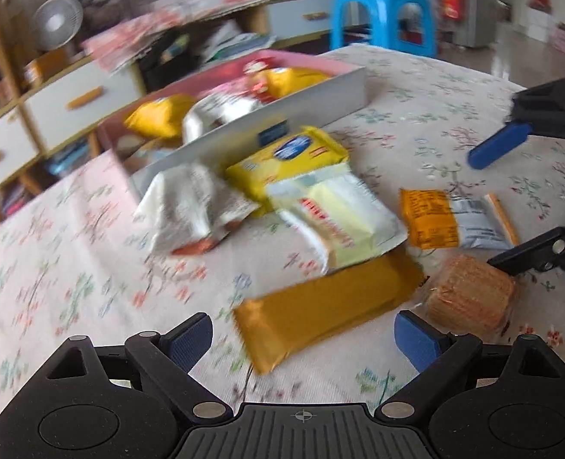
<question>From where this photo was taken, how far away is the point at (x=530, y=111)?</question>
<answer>0.167 m</answer>
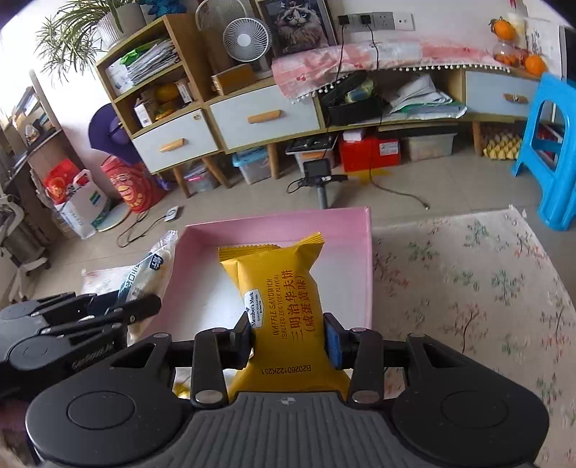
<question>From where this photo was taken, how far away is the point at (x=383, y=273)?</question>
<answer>0.276 m</answer>
